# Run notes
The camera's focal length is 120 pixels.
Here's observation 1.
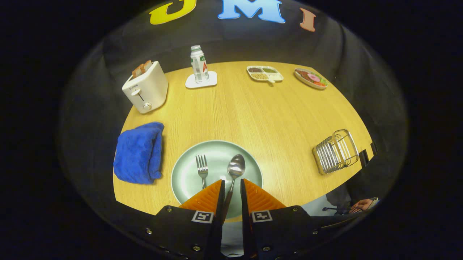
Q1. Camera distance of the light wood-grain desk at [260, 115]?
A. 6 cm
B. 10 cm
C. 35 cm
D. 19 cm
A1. C. 35 cm

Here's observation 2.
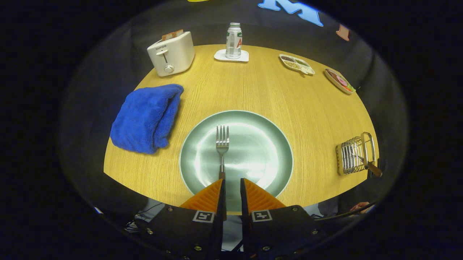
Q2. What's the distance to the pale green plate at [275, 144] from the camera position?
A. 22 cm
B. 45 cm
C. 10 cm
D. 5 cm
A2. A. 22 cm

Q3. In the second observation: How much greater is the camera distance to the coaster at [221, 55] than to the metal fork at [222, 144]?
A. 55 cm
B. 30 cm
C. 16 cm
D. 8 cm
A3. C. 16 cm

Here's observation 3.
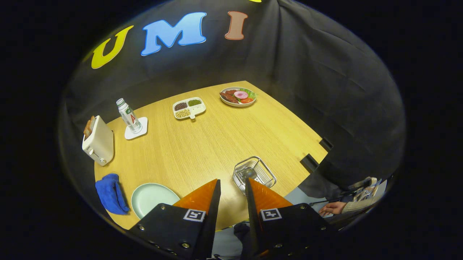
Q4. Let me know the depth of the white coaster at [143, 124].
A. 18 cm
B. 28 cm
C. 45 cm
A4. C. 45 cm

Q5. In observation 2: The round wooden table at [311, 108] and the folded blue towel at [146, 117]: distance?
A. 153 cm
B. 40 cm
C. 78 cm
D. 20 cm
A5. B. 40 cm

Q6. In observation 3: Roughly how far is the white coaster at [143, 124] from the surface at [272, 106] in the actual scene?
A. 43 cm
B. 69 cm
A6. B. 69 cm

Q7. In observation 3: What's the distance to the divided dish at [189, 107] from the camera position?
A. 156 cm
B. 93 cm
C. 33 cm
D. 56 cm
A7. D. 56 cm

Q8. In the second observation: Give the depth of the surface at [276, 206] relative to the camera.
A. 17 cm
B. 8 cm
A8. B. 8 cm

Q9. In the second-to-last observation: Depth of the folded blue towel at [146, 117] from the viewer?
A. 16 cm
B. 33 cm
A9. A. 16 cm

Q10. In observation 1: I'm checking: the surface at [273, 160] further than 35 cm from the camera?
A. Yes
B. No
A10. B. No

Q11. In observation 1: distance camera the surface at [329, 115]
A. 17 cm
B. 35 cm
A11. B. 35 cm

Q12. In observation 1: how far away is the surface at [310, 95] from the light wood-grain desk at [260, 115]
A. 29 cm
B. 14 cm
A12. A. 29 cm

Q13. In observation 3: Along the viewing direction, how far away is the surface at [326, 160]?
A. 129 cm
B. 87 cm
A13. B. 87 cm

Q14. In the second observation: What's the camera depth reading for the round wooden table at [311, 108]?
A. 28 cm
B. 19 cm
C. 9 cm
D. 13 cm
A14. A. 28 cm

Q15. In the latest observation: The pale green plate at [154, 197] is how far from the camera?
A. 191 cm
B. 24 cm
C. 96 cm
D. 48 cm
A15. B. 24 cm

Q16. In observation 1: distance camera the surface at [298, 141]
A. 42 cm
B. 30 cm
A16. B. 30 cm

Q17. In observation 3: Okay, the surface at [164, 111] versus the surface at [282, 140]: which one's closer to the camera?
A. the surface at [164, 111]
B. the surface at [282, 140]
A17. B. the surface at [282, 140]

